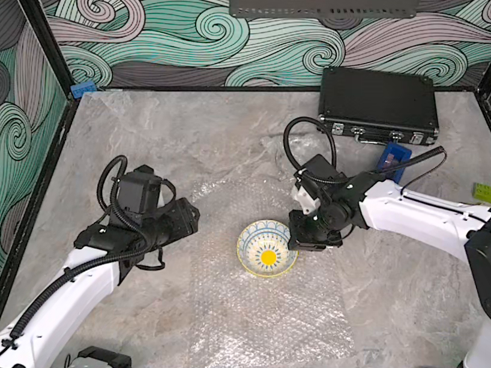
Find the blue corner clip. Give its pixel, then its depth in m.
(78, 90), 1.244 m
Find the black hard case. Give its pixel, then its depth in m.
(373, 102), 1.158 m
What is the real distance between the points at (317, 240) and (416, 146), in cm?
45.3
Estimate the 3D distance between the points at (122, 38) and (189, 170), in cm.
40.4
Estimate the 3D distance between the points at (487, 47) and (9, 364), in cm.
122.5
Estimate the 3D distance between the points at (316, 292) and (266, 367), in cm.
16.6
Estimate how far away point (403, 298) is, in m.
0.864
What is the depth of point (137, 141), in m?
1.126
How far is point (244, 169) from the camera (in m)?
1.067
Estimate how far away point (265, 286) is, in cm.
87.9
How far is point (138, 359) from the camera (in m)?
0.797
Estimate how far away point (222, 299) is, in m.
0.861
